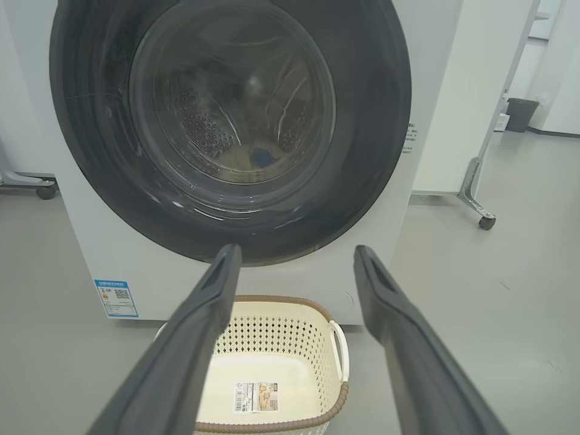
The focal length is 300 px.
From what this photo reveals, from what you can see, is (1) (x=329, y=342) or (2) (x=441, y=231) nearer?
(1) (x=329, y=342)

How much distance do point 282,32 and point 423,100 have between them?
8.85 inches

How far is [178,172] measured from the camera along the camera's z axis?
1.632ft

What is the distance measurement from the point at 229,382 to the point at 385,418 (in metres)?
0.294

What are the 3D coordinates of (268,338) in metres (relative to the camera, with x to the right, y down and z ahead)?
(-0.044, 0.248, 0.609)

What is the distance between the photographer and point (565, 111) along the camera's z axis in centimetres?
282.4

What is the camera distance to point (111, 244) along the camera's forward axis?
54.6 centimetres

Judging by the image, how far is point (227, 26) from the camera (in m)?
0.394

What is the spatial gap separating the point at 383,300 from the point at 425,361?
19mm

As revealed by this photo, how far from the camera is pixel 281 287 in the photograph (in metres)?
0.610

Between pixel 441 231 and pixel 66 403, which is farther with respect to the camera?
pixel 441 231

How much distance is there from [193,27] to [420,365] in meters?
0.468

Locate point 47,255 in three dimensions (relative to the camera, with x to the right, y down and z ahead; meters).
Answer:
(-0.733, 0.114, 0.882)

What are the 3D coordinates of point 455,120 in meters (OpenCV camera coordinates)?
(0.641, -0.377, 1.114)

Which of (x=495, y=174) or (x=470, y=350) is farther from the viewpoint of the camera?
(x=495, y=174)

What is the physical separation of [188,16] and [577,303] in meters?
1.178

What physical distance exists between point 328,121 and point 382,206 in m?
0.179

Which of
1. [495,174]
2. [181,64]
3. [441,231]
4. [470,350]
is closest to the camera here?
[181,64]

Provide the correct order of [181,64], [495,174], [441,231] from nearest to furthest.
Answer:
[181,64] < [441,231] < [495,174]

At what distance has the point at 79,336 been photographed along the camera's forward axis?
0.645 m

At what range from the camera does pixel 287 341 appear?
1.998 feet

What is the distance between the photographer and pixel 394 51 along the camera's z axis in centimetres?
34.8

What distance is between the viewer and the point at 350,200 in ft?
1.512
